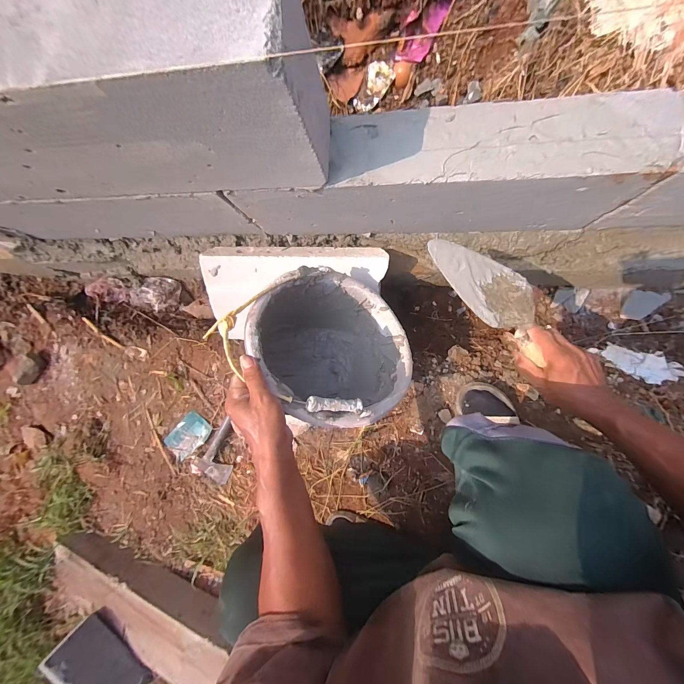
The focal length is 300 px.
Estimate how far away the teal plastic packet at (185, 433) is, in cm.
75.2
